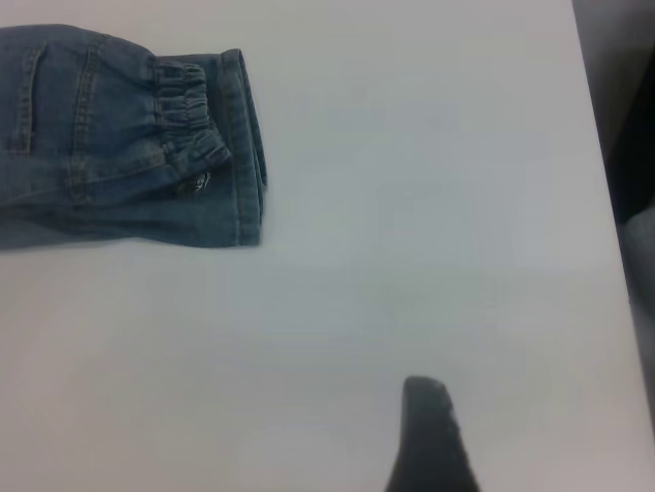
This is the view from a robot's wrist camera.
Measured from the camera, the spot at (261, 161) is 511 millimetres away.
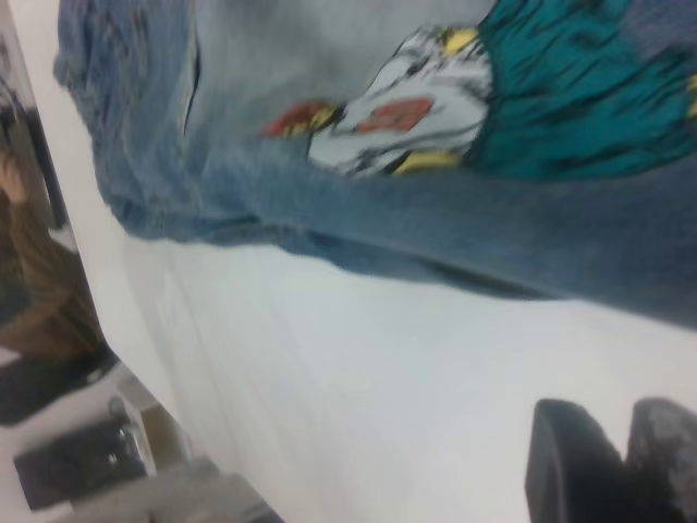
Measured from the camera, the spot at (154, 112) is 295 millimetres away.
